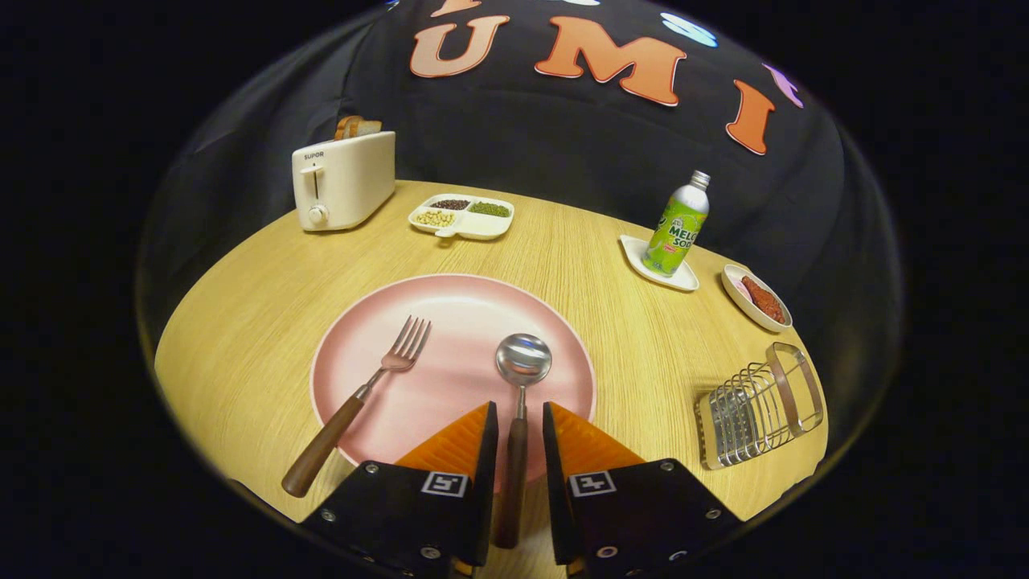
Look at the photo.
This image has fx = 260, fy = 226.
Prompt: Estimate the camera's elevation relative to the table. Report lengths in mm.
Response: around 181 millimetres

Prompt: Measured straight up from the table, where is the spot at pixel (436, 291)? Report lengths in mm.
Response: around 17 millimetres

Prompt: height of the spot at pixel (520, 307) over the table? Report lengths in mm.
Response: around 16 millimetres

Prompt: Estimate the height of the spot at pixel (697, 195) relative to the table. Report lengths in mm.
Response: around 160 millimetres

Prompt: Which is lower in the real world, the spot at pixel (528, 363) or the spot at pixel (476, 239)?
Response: the spot at pixel (476, 239)

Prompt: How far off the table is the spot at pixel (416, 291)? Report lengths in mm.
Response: around 20 millimetres

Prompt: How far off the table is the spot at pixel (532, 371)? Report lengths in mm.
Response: around 18 millimetres

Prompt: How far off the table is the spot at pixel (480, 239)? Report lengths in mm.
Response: around 0 millimetres

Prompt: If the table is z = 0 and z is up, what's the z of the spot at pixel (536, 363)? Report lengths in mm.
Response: around 21 millimetres

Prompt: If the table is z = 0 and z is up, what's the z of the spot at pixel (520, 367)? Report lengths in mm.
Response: around 19 millimetres

